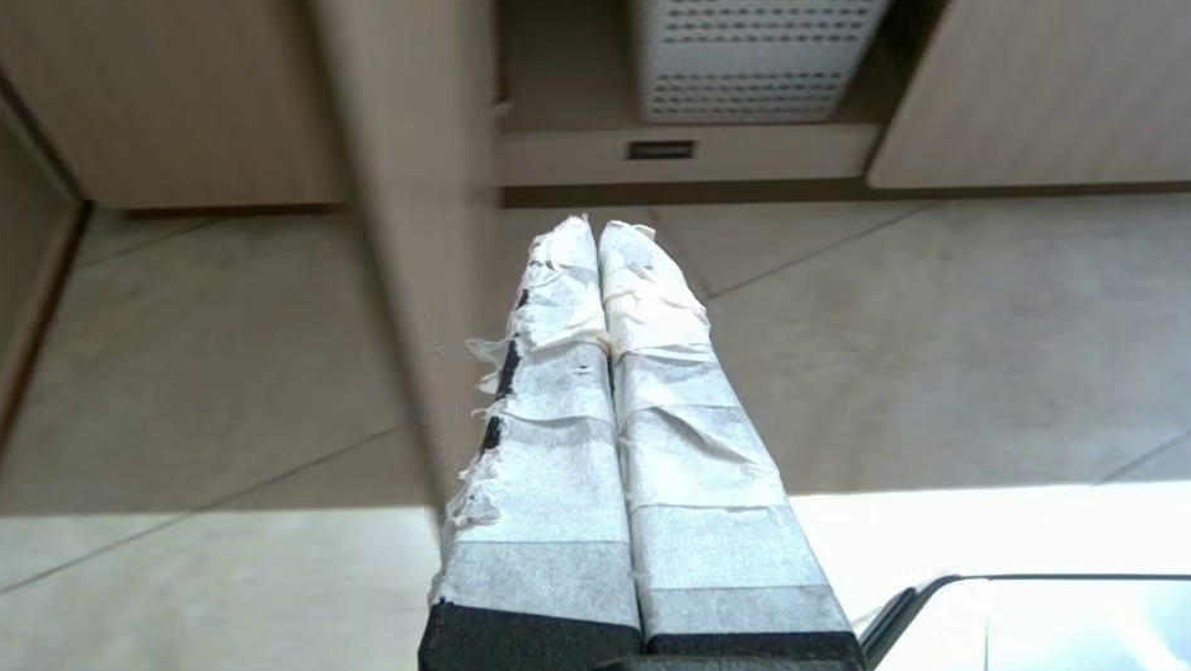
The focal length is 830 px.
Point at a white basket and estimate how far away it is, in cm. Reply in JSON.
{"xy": [748, 51], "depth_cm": 84.0}
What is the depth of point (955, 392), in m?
0.82
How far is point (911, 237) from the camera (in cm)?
93.0
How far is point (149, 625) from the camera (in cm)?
70.6
